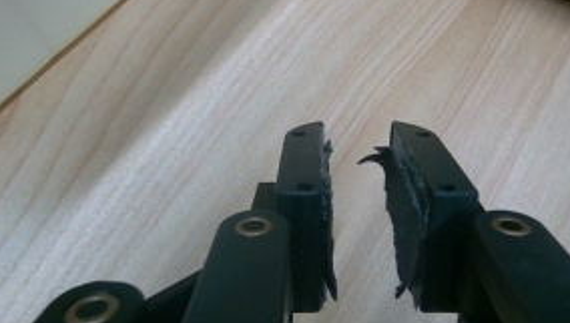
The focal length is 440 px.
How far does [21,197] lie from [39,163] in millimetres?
12

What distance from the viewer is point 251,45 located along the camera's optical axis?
167mm

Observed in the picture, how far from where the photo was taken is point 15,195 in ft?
0.486

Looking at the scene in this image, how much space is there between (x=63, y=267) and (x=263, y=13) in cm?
11.4

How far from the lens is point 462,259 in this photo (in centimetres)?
8.1

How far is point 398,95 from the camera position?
16.2cm

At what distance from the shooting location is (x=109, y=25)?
0.554 feet

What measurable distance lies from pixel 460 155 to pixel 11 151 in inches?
6.08

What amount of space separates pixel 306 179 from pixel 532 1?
0.154 meters

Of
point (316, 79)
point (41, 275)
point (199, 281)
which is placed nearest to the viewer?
point (199, 281)

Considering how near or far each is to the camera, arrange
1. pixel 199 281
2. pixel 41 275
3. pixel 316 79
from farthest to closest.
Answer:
pixel 316 79, pixel 41 275, pixel 199 281

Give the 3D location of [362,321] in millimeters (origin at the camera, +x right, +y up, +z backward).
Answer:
(25, -51, -136)

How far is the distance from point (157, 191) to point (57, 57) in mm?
63

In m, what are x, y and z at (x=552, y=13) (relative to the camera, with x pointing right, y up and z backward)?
(0.114, 0.064, -0.175)

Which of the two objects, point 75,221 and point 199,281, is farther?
point 75,221

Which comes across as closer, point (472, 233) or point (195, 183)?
point (472, 233)

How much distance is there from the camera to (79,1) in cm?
15.3

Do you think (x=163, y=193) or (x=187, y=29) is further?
(x=187, y=29)

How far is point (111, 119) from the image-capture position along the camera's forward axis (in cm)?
15.7

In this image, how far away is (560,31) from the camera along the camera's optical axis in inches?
6.79

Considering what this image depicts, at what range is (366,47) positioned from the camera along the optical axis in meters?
0.168

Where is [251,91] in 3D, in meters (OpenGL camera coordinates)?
(-0.012, 0.026, -0.161)

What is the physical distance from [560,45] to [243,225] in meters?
0.164
